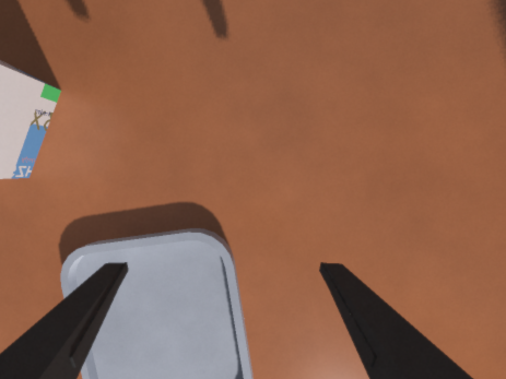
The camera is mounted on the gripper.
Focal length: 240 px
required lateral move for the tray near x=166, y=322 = Left.
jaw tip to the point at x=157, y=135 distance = 11.5 centimetres.
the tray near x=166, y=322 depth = 18.4 centimetres.
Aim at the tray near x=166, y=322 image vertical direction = Down.
